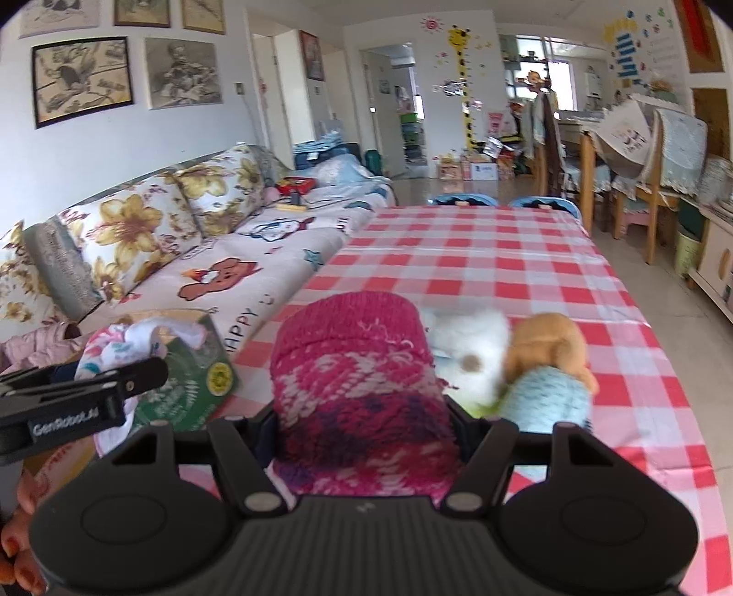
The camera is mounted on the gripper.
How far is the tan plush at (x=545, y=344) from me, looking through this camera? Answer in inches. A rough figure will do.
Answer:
9
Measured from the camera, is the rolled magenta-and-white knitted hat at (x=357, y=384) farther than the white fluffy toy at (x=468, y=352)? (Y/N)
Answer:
N
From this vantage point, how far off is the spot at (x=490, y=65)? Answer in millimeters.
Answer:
2825
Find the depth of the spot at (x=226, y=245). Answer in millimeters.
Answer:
1141
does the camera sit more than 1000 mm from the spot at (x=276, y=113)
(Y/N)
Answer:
Y
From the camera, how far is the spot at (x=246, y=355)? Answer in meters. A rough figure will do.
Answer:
0.42
